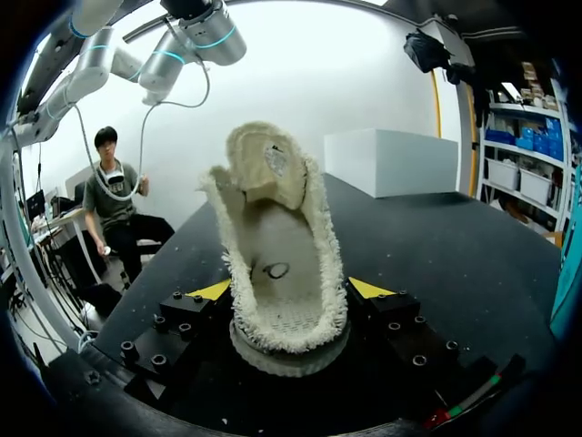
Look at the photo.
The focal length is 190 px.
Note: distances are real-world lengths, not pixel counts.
Measured point to point, point (137, 238) and point (134, 178) are 0.439 meters apart.
Comparing how far point (137, 238) and point (265, 103) are from the camera, the farther is point (265, 103).
Checking point (194, 150) against point (384, 276), the one with less depth is point (384, 276).
